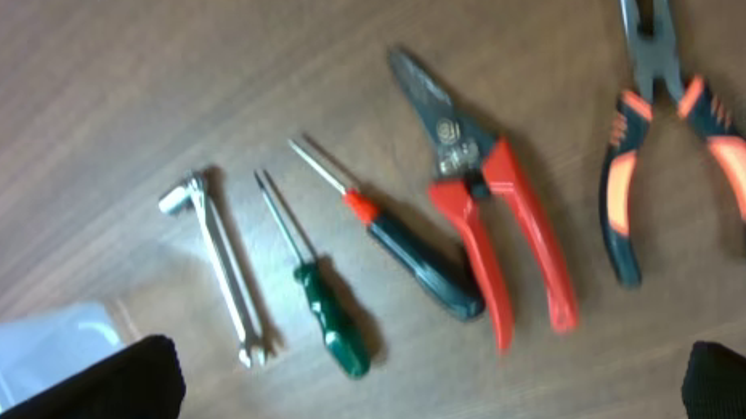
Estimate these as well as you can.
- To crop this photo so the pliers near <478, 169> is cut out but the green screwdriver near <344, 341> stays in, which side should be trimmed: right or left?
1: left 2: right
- 2
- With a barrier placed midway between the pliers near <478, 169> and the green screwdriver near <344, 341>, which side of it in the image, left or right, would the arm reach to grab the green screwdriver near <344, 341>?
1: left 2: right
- 1
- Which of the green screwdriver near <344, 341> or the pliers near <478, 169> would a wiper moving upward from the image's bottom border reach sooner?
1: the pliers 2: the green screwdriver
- 2
